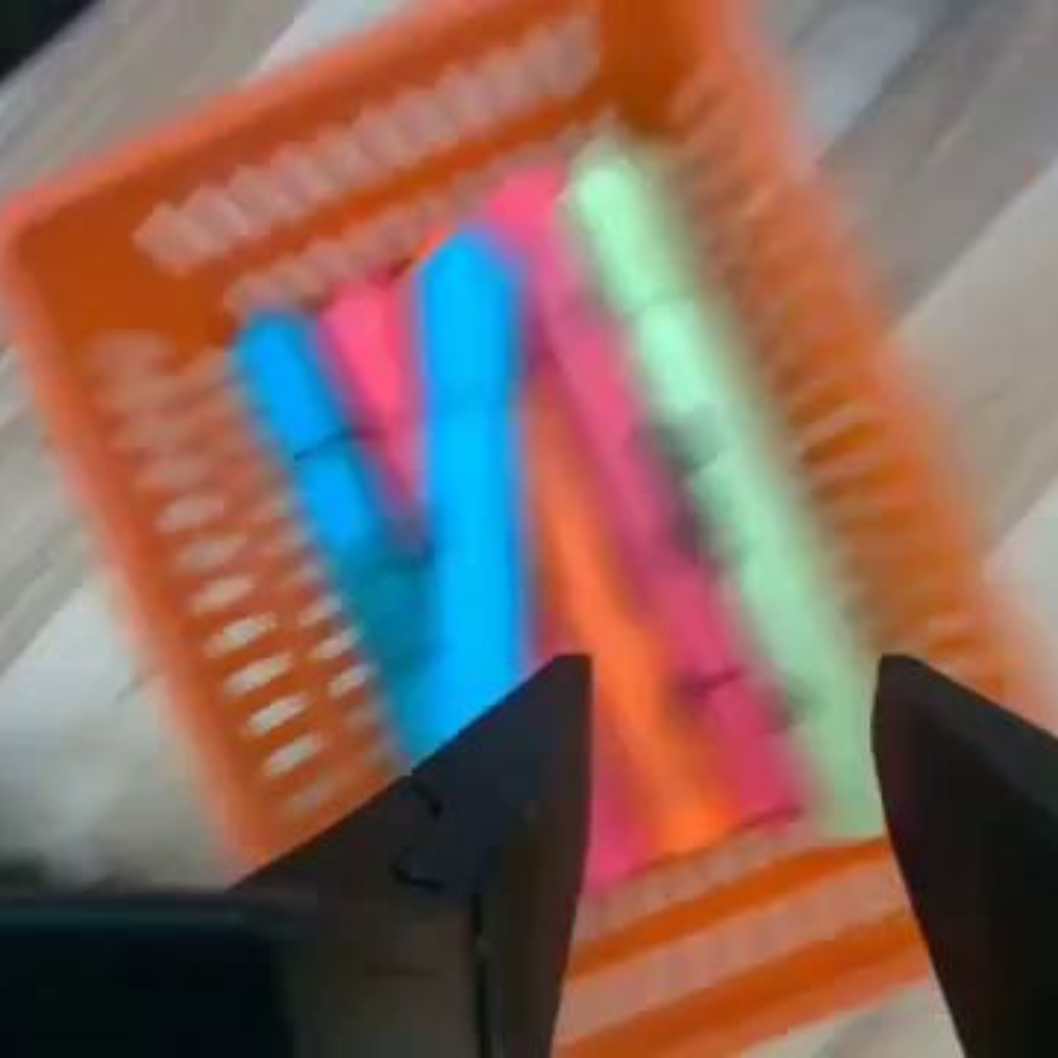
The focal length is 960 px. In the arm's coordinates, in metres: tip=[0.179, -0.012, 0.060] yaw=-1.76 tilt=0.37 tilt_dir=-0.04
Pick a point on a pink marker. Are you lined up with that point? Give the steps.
Pink marker: at (727, 692)
Where the gripper would land: (733, 662)
Gap right in the image ≈ -0.001 m
Gap up in the image ≈ -0.005 m
Image right, in the arm's axes = (cos(yaw), sin(yaw)) = (cos(-1.76), sin(-1.76)) = (-0.188, -0.982)
Image up, in the arm's axes = (-sin(yaw), cos(yaw)) = (0.982, -0.188)
Move = gap right × image right + gap up × image up = -0.001 × (-0.188, -0.982) + (-0.005) × (0.982, -0.188) = (-0.005, 0.002) m
Goal = tip + move = (0.179, -0.012) + (-0.005, 0.002) = (0.174, -0.010) m
Distance to move = √((-0.005)² + 0.002²) = 0.005 m
Lined up (within 0.02 m)? 0.005 < 0.02, so yes
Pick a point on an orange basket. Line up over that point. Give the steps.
Orange basket: at (289, 192)
Where the gripper would land: (733, 662)
Gap right in the image ≈ -0.073 m
Gap up in the image ≈ 0.077 m
Image right, in the arm's axes = (cos(yaw), sin(yaw)) = (cos(-1.76), sin(-1.76)) = (-0.188, -0.982)
Image up, in the arm's axes = (-sin(yaw), cos(yaw)) = (0.982, -0.188)
Move = gap right × image right + gap up × image up = -0.073 × (-0.188, -0.982) + 0.077 × (0.982, -0.188) = (0.089, 0.057) m
Goal = tip + move = (0.179, -0.012) + (0.089, 0.057) = (0.268, 0.045) m
Distance to move = √(0.089² + 0.057²) = 0.106 m
Lined up to begin with (within 0.02 m)? 0.106 ≥ 0.02, so no
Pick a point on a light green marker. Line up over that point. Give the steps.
Light green marker: at (624, 216)
Where the gripper would land: (733, 662)
Gap right in the image ≈ -0.016 m
Gap up in the image ≈ 0.068 m
Image right, in the arm's axes = (cos(yaw), sin(yaw)) = (cos(-1.76), sin(-1.76)) = (-0.188, -0.982)
Image up, in the arm's axes = (-sin(yaw), cos(yaw)) = (0.982, -0.188)
Move = gap right × image right + gap up × image up = -0.016 × (-0.188, -0.982) + 0.068 × (0.982, -0.188) = (0.070, 0.003) m
Goal = tip + move = (0.179, -0.012) + (0.070, 0.003) = (0.249, -0.009) m
Distance to move = √(0.070² + 0.003²) = 0.070 m
Lined up to begin with (within 0.02 m)? 0.070 ≥ 0.02, so no
